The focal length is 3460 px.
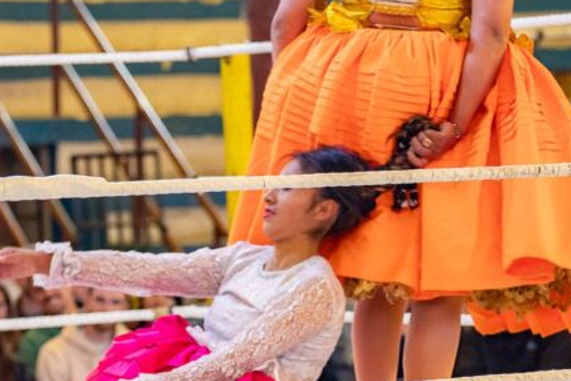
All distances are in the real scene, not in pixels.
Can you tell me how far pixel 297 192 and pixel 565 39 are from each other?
1052 centimetres

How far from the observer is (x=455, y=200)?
501cm

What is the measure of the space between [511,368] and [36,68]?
6.85 metres

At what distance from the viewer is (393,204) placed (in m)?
5.06

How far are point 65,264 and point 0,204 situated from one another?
739cm

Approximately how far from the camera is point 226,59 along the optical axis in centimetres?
903

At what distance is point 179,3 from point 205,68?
42 centimetres

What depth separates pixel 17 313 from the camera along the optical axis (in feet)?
31.9

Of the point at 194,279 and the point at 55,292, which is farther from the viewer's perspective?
the point at 55,292

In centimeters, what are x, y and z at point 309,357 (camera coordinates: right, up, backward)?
(3, -24, -494)

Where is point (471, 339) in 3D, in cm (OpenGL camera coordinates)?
(45, -36, -835)

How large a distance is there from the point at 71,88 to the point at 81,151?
0.40 meters

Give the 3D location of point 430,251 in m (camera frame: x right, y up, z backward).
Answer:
(0.21, -0.09, -5.00)

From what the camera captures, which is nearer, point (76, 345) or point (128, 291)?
point (128, 291)

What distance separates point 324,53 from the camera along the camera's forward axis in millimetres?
5148

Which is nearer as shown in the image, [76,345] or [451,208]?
[451,208]

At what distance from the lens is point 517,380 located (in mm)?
4314

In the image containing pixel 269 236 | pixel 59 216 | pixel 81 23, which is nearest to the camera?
pixel 269 236

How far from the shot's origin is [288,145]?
5.17 m

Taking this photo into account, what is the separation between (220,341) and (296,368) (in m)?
0.16

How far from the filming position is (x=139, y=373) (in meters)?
4.97

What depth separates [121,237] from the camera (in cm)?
1418

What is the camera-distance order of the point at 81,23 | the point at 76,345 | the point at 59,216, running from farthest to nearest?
the point at 81,23
the point at 59,216
the point at 76,345
